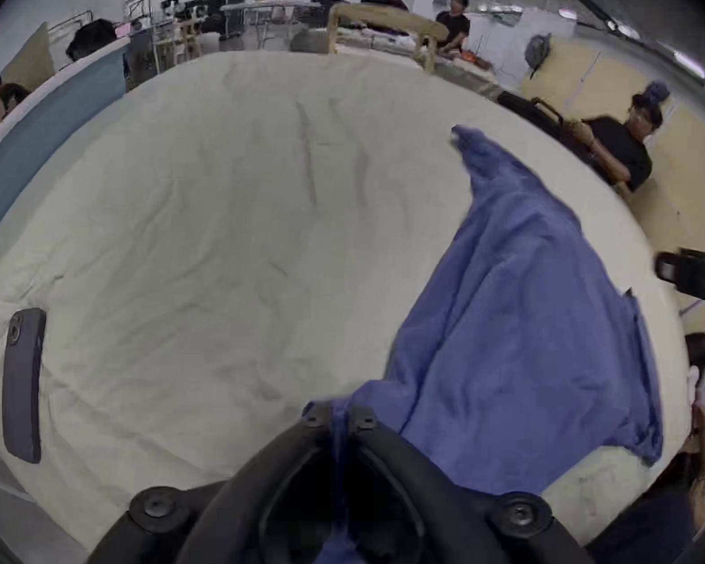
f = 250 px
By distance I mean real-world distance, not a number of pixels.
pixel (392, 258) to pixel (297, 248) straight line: 3.0 inches
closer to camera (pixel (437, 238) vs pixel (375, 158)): pixel (437, 238)
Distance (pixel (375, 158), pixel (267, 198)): 5.5 inches
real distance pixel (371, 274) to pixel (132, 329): 7.4 inches
